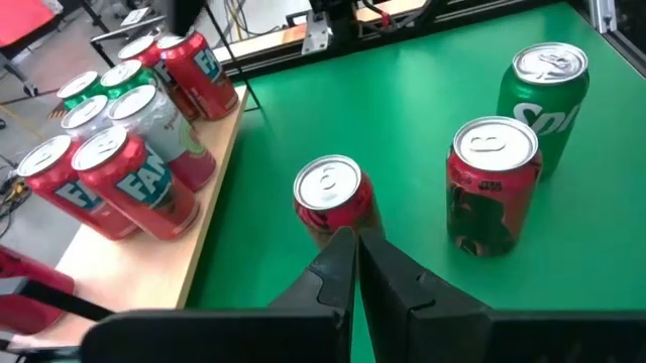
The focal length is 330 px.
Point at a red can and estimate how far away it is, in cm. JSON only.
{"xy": [47, 172], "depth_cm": 30.4}
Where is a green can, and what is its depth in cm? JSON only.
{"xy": [546, 79], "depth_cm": 25.1}
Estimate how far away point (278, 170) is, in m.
0.46
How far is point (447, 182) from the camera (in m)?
0.26
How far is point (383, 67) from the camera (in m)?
0.55
